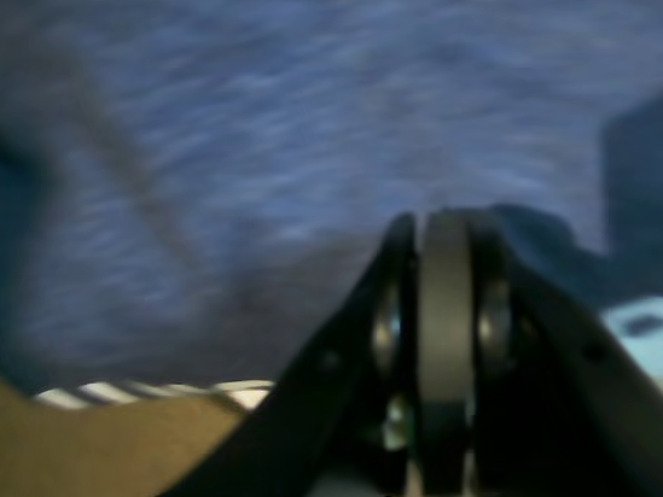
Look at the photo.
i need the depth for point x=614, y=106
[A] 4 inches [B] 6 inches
B

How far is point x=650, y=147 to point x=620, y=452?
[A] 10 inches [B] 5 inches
B

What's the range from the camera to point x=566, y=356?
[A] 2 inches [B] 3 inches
B

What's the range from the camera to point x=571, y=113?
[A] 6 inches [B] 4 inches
A

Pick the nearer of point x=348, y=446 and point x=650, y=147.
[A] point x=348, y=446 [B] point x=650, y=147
A

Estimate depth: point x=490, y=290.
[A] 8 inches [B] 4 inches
B

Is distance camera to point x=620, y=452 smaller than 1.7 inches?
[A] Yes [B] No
B

